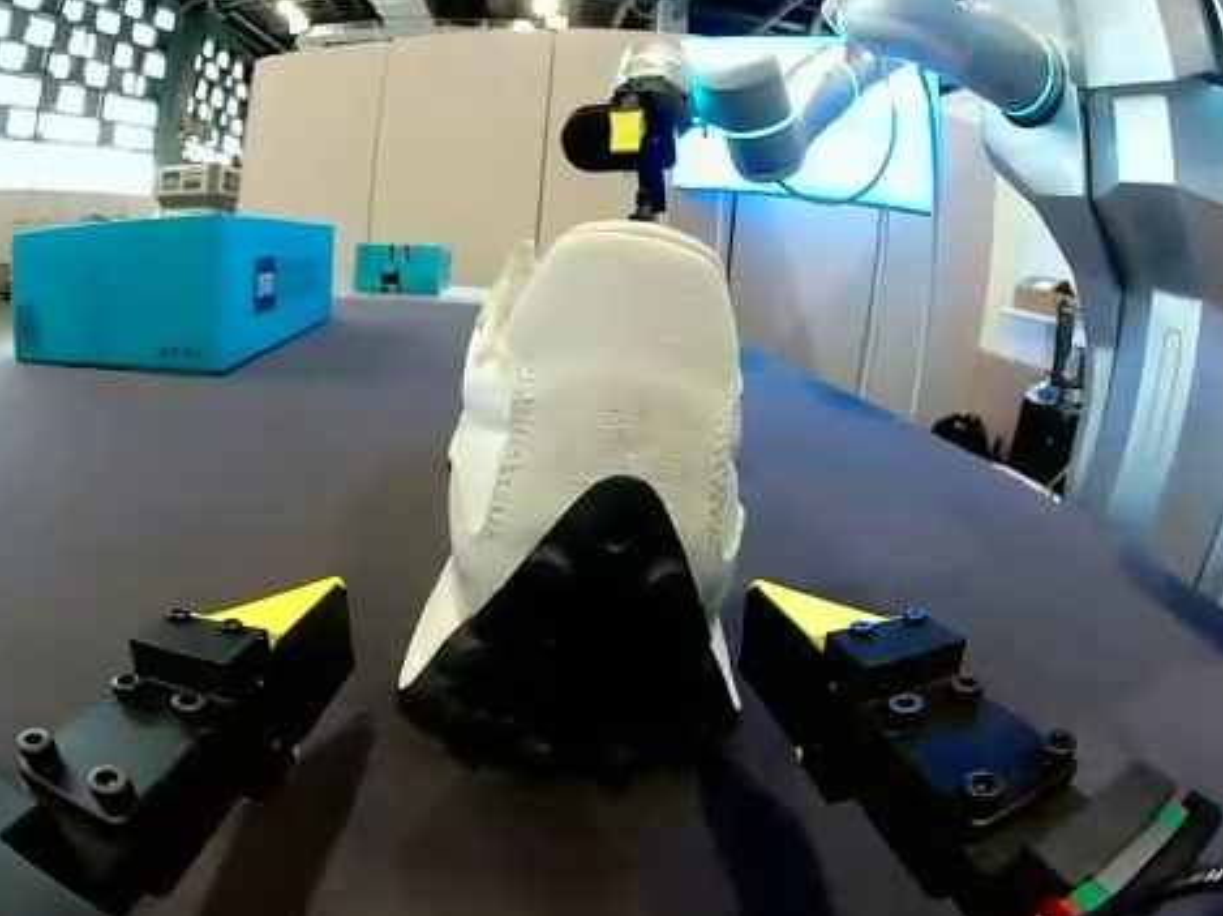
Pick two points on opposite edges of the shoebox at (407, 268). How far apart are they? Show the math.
True size ≈ 31.2 cm
Edges: (355, 268), (449, 268)
Size in pixels = 449 - 355 = 94 px
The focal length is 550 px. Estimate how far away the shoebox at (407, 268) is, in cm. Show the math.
Distance from the camera = focal length × true size / size in pixels = 550 × 31.2 / 94 = 182.6 cm
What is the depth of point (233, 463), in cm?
26.1
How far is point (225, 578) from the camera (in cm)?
16.6
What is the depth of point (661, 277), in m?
0.10
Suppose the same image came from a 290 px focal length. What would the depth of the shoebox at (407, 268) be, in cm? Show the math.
Distance from the camera = focal length × true size / size in pixels = 290 × 31.2 / 94 = 96.3 cm
